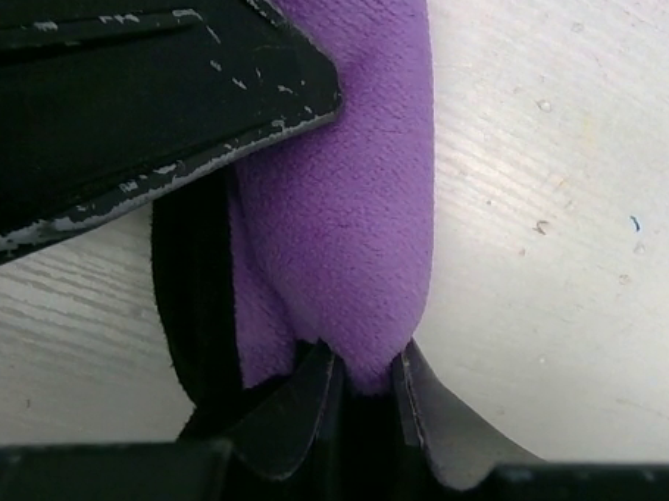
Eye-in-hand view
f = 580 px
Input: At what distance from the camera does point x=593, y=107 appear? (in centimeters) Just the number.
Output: 16.9
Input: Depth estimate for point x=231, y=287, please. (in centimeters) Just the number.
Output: 15.1
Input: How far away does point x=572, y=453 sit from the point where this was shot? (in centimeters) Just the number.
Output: 17.5
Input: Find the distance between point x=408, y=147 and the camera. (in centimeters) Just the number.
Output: 13.0
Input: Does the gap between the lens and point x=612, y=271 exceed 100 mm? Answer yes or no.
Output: yes
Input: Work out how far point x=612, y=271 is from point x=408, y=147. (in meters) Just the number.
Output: 0.087
